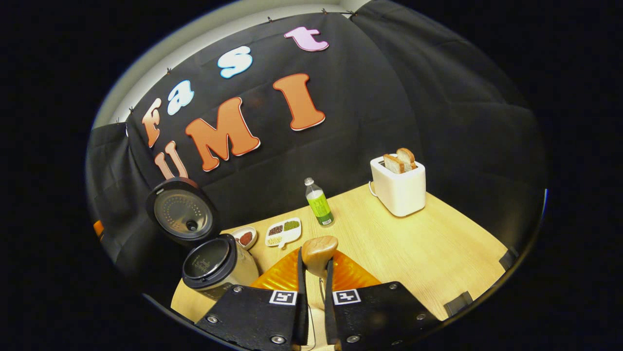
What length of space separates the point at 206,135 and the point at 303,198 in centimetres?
62.6

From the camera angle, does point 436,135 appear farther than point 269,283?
Yes

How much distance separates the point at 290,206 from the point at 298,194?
0.292ft

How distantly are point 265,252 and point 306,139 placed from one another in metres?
0.559

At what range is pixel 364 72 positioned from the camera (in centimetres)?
56.3

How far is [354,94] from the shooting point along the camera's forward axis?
0.611 meters

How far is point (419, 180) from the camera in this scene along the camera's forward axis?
352 mm

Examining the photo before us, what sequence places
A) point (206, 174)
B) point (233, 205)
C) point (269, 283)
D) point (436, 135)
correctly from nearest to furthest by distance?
point (269, 283)
point (436, 135)
point (206, 174)
point (233, 205)

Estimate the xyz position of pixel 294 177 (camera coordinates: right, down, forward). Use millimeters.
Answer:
(-92, -9, 731)

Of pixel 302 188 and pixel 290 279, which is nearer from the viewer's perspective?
pixel 290 279

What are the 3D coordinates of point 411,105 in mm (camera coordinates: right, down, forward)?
(509, -435, 599)

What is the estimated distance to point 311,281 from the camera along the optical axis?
311 millimetres

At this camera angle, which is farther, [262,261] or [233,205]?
[233,205]

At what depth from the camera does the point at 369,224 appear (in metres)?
0.460

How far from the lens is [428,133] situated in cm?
59.0

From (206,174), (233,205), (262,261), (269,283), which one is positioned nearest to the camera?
(269,283)

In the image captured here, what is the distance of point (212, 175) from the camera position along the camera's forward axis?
68.8cm

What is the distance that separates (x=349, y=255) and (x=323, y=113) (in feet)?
2.078

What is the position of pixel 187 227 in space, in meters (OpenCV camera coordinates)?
(-0.404, 0.176, 0.347)

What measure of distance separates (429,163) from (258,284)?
2.937ft

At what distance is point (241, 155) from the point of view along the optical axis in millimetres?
671

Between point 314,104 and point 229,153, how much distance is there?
47.6 cm

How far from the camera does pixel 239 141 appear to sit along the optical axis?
2.112 feet
